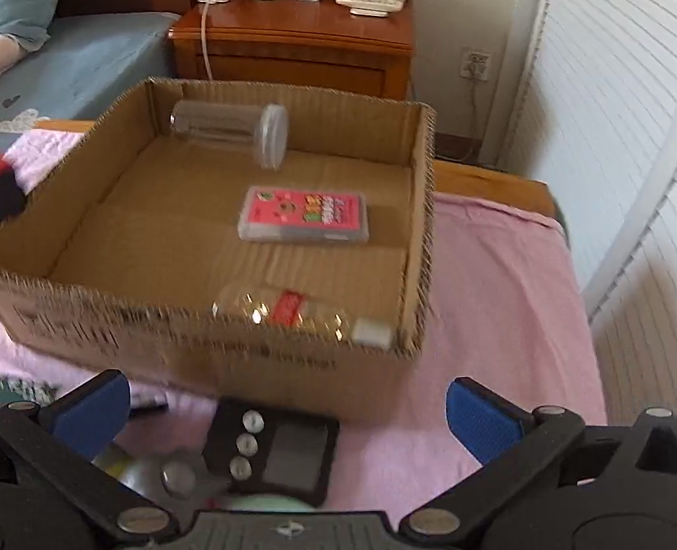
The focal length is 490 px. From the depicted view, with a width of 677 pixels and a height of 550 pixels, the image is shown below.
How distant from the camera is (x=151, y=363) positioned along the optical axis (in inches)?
9.87

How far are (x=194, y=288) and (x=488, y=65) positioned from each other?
1186mm

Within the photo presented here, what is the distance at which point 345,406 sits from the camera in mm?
250

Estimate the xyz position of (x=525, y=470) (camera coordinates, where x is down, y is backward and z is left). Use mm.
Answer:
(31, -70, -30)

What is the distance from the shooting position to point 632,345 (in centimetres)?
53.1

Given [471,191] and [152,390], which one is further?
[471,191]

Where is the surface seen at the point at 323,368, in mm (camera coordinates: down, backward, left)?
(43, -225, 7)

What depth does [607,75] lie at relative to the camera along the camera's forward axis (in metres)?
0.71

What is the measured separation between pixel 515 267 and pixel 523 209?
0.08m

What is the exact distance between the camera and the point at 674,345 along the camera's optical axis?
17.32 inches

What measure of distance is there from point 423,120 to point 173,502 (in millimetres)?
317

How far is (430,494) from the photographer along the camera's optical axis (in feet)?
0.79

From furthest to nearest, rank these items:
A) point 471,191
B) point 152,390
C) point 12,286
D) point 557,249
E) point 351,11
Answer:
point 351,11
point 471,191
point 557,249
point 152,390
point 12,286

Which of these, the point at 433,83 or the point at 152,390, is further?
the point at 433,83

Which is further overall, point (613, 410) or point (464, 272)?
point (613, 410)

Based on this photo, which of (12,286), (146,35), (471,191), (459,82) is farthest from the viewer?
(459,82)

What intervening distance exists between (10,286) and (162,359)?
93mm

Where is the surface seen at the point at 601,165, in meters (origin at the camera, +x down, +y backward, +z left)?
(-0.179, -0.737, -0.448)

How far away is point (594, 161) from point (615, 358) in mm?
370

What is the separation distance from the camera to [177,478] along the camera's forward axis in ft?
0.66

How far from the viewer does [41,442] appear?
6.9cm

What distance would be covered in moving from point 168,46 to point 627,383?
0.99m

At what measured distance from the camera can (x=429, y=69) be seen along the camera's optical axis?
124.9 centimetres
